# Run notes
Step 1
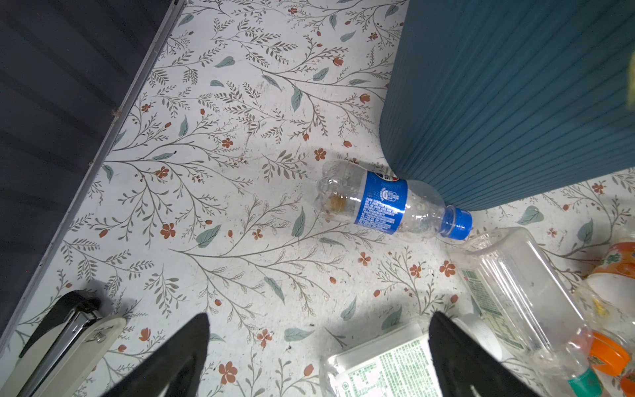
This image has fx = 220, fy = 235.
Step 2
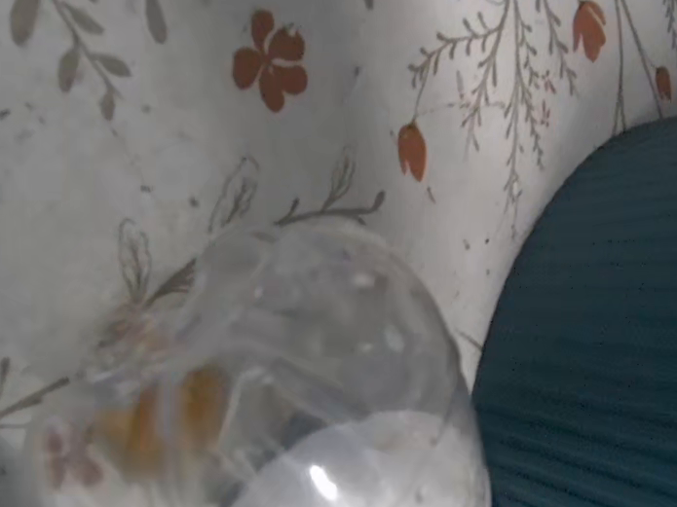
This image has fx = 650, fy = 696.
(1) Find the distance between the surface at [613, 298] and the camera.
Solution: Somewhere near 15.2 centimetres.
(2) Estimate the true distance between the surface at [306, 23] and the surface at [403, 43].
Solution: Roughly 2.6 centimetres.
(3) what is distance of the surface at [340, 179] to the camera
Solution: Close to 14.8 centimetres.
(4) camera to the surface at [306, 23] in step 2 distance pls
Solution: Its depth is about 14.3 centimetres.
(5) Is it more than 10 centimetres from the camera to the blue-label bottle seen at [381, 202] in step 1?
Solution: yes
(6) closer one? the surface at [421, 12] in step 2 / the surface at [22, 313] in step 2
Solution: The surface at [22, 313] in step 2 is in front.
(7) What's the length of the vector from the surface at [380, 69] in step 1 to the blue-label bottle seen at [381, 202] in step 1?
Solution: Close to 22.4 centimetres.
